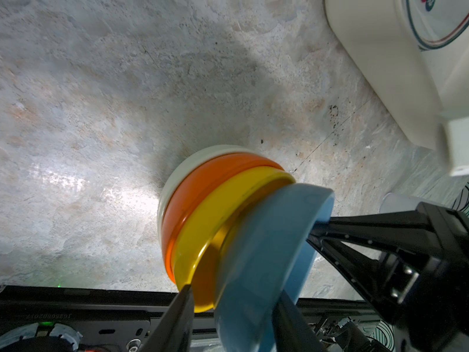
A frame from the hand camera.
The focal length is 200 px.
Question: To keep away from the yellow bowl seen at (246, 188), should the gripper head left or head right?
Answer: Left

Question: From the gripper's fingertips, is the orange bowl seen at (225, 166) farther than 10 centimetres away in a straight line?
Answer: No

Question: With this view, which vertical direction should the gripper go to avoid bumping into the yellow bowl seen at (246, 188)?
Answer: Down

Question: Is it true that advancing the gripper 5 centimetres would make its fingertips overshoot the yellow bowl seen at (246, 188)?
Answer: Yes

